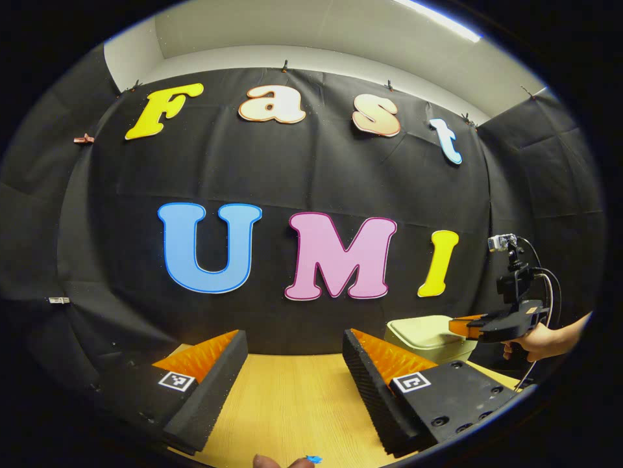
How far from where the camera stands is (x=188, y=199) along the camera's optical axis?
1.662ft

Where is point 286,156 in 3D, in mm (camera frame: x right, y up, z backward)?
(-69, 254, -563)

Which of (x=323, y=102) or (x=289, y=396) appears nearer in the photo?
(x=289, y=396)

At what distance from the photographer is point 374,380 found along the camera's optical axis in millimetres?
69

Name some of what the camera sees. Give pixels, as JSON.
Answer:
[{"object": "garbage bin", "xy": [427, 334]}]

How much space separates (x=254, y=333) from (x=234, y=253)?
325 mm

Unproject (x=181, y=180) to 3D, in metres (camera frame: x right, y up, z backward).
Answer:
(-0.372, 0.181, -0.499)

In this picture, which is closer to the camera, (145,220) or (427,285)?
(145,220)

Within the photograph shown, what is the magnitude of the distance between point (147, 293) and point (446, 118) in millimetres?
1391

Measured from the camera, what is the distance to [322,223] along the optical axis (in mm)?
586

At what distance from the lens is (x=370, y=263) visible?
2.019 ft

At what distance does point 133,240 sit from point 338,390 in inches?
32.74

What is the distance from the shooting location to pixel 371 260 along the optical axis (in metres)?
0.615

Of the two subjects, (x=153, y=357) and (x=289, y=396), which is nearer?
(x=289, y=396)

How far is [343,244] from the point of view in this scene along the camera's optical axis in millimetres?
606

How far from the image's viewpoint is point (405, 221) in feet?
2.013

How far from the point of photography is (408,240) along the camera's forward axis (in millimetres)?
616

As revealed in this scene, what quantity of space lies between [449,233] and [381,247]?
28.4 cm
